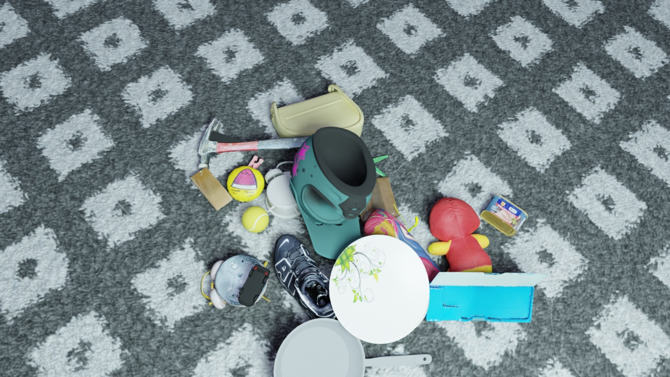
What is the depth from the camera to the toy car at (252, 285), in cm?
105.6
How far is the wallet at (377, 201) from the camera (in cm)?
122.5
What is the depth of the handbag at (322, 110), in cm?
129.5
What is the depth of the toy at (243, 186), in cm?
121.9
